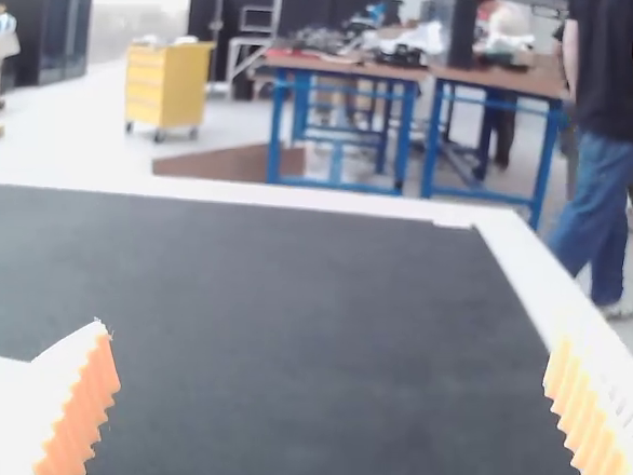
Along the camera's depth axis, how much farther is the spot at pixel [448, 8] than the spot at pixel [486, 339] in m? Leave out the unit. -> 2.22
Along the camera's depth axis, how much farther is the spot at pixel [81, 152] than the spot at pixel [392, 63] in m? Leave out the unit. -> 1.32
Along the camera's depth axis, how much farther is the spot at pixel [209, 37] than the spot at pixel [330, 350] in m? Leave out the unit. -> 6.50
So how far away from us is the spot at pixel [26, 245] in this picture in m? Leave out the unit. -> 0.73
